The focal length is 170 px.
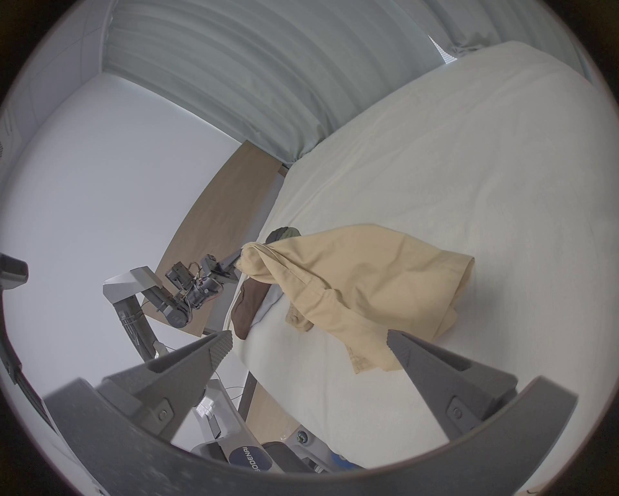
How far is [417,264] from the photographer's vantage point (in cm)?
21.9

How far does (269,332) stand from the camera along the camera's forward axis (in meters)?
0.51

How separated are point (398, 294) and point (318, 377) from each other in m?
0.24

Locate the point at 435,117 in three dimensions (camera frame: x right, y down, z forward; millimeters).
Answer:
(397, -411, 359)

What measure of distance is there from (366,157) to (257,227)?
89.9 centimetres

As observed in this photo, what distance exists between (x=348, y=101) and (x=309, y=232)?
38.20 inches

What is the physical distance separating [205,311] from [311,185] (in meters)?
0.94

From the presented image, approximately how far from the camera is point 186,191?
38.32 inches

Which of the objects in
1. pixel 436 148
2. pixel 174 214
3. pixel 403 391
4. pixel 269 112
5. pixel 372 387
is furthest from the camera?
pixel 269 112

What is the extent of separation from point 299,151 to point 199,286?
4.336 ft

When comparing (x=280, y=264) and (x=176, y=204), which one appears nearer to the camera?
(x=280, y=264)

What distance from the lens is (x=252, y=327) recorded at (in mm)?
609

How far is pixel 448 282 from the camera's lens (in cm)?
17.0

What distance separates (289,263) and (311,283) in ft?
0.20

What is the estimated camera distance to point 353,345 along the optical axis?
0.763 ft

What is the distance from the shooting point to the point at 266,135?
1208mm

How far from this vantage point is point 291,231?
0.69 m

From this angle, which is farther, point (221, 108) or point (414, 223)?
point (221, 108)

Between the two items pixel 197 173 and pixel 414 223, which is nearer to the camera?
pixel 414 223

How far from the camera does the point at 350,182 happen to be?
1.830ft

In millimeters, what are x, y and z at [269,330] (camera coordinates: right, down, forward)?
(-133, 273, 517)

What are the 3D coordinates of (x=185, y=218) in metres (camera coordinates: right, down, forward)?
(-0.789, -0.193, 0.906)

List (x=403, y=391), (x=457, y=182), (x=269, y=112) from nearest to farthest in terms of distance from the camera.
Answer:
(x=403, y=391)
(x=457, y=182)
(x=269, y=112)
